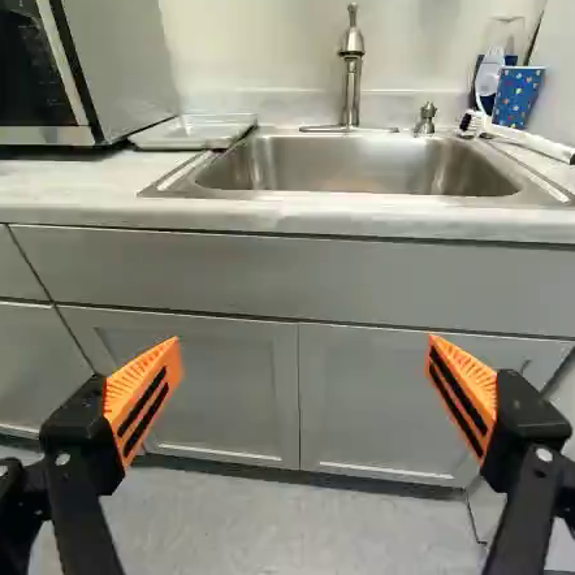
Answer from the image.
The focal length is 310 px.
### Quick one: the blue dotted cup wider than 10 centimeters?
No

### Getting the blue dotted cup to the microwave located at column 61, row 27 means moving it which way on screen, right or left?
left

